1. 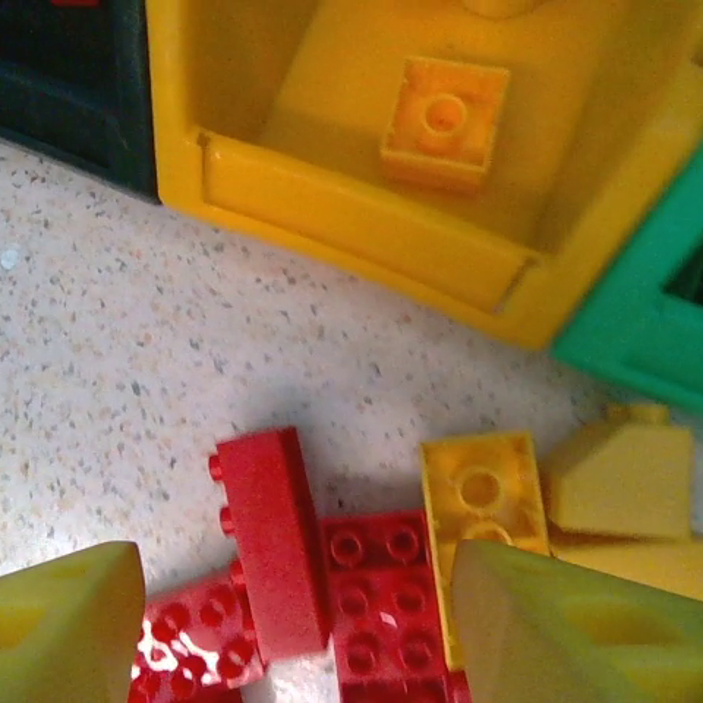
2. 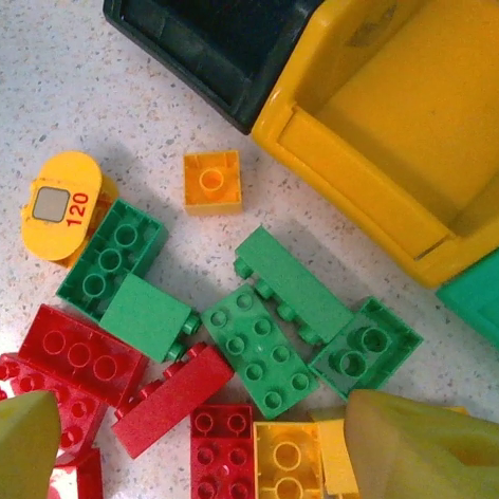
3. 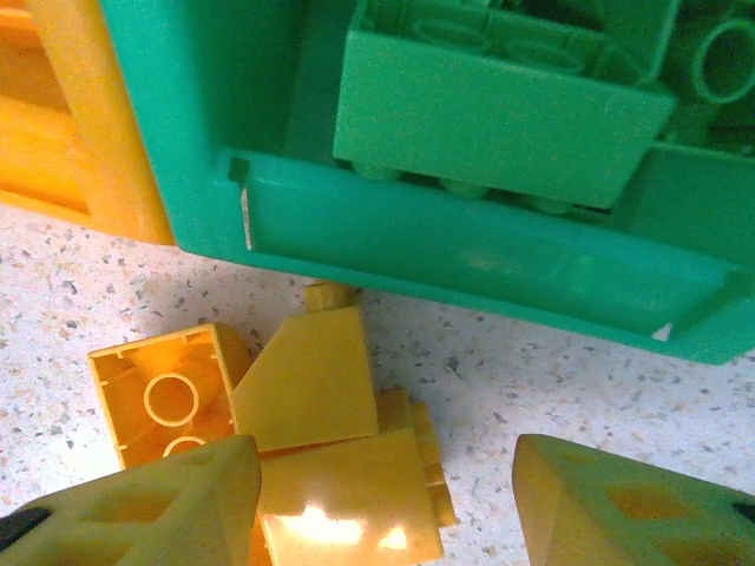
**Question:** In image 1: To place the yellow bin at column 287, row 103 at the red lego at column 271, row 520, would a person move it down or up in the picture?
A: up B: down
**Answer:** B

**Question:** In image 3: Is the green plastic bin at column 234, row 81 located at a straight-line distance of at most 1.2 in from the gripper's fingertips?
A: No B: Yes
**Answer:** A

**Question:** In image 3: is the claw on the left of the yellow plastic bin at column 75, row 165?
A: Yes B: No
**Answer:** B

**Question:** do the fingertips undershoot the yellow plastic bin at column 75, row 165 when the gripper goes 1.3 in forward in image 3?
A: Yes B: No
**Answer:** B

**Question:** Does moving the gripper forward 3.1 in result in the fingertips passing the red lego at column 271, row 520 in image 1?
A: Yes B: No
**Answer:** A

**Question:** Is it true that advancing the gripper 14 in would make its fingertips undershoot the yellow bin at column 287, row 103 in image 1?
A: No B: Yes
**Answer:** A

